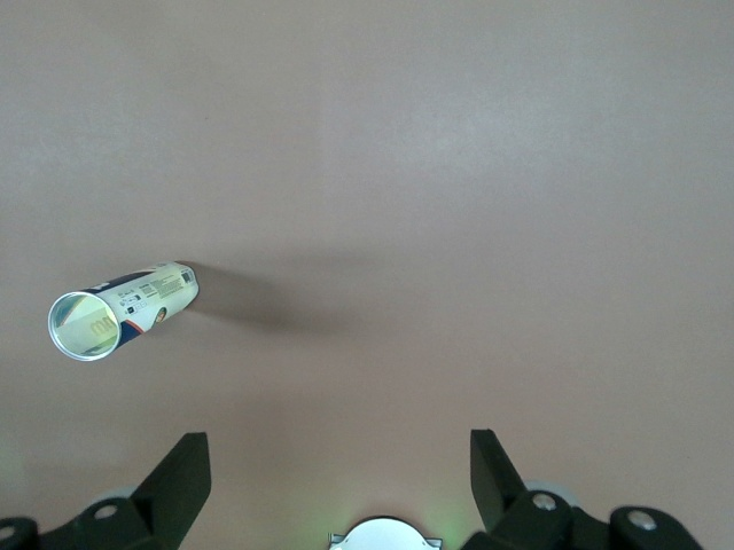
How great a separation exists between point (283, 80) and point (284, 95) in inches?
0.75

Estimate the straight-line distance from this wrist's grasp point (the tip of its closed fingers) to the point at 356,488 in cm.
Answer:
61.5

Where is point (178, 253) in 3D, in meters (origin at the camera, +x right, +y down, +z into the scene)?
(-0.280, -0.034, 0.648)

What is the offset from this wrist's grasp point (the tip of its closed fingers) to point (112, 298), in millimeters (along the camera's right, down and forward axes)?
(-260, -37, 301)

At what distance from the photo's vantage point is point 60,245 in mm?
656

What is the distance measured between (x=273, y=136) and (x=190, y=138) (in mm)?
117

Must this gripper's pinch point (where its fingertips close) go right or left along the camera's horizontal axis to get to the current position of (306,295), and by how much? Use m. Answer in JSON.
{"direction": "left", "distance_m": 0.081}

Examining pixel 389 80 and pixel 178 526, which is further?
pixel 389 80

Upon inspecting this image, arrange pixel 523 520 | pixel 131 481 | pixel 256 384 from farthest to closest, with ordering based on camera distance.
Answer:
pixel 131 481, pixel 256 384, pixel 523 520

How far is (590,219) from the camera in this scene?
60.4cm

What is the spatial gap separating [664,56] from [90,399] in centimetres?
96.3

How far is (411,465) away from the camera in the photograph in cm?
69.6

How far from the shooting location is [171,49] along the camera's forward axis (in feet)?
1.939

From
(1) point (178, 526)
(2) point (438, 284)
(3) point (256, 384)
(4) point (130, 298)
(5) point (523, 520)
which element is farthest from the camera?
(3) point (256, 384)

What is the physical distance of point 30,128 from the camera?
62.3cm

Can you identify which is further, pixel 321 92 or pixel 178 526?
pixel 321 92

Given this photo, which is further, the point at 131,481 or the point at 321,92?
the point at 131,481

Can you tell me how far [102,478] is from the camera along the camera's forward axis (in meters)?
0.737

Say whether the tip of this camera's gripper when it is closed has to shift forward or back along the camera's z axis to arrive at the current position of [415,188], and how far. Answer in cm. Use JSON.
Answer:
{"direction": "forward", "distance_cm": 44.5}

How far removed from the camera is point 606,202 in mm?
598

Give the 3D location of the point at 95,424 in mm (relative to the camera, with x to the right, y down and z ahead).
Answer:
(-446, 241, 716)

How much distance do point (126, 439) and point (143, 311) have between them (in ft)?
1.129

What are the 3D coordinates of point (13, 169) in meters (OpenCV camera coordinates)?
(-0.516, -0.156, 0.636)

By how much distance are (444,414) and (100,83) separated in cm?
68.3

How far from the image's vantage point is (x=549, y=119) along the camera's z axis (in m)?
0.581

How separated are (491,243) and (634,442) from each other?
1.251 ft

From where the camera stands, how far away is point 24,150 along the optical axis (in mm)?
630
